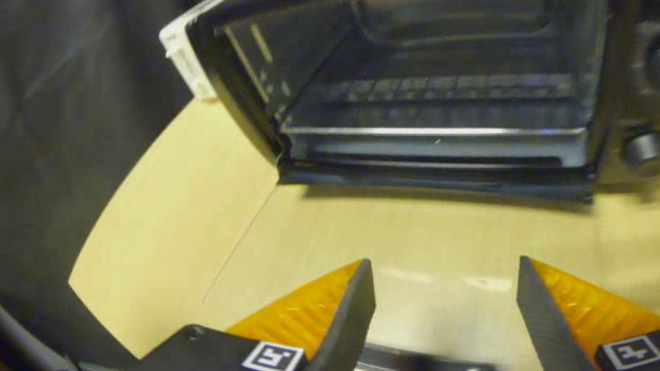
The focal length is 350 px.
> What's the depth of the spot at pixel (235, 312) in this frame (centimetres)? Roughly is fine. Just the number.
26
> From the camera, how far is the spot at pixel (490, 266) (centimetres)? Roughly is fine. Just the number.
20
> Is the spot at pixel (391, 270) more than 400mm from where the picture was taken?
No.
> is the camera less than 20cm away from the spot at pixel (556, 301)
Yes.
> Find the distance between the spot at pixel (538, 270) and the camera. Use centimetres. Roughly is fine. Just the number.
12
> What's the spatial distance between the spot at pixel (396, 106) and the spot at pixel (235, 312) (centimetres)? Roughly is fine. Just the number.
25
